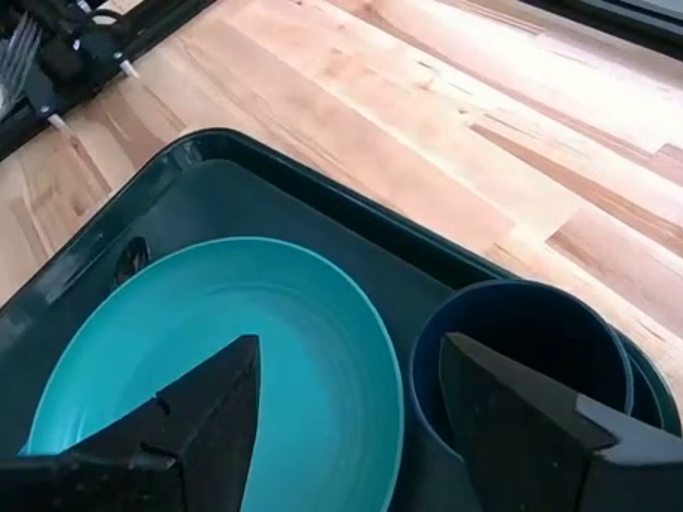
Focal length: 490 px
Q: Would turning the camera left reduce the error in centring the plate at pixel 235,286?
a: no b: yes
A: b
Q: Once the photo is flipped top to bottom, which side of the frame holds the dark cup at pixel 521,316, right or left?
a: right b: left
A: a
